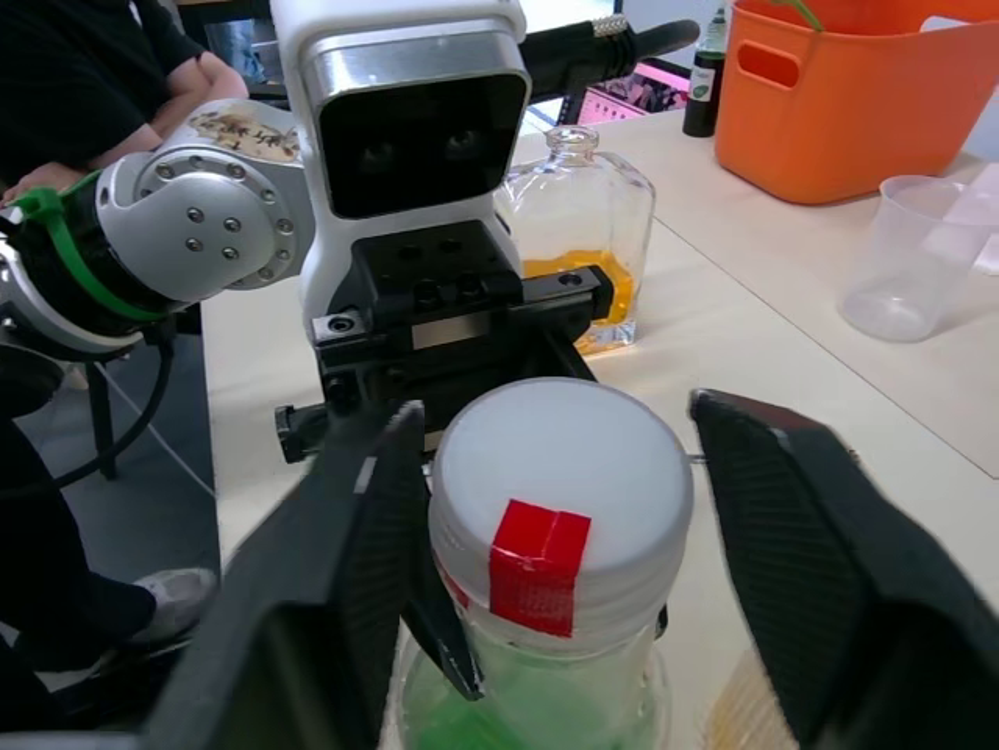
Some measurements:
the cap at (564, 500), width -> 0.034 metres
Tell me the distance from the viewpoint to the cap at (564, 500). -> 0.080 metres
How far from the bottle at (709, 55) is the cap at (564, 500)? -> 0.705 metres
